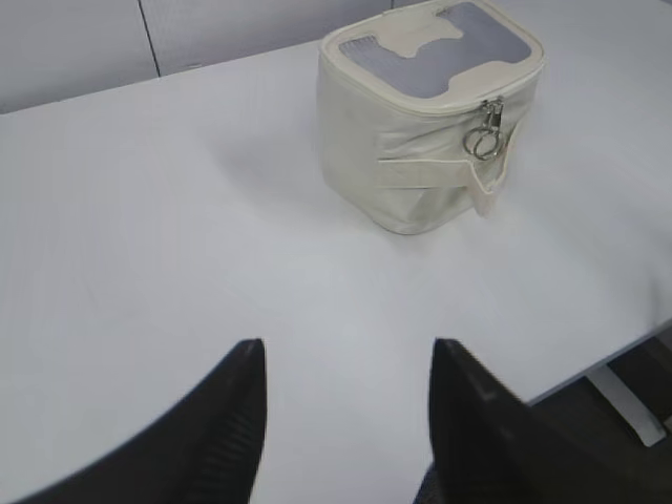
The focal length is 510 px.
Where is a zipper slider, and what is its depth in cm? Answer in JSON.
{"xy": [477, 135], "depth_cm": 42.3}
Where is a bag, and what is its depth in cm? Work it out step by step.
Position in the image: (425, 84)
Edge pixels: (319, 117), (522, 117)
Size in the image = 522 − 319 = 203 px
True size ≈ 17.9 cm
Depth = focal length × true size / size in the image = 510 × 17.9 / 203 = 45.0 cm
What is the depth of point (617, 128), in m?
0.60
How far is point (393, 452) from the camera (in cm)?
35.0
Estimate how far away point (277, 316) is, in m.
0.42
